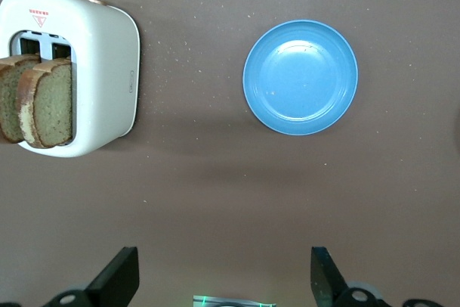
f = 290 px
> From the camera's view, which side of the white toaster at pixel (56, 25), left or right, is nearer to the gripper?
right
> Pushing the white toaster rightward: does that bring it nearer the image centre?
yes
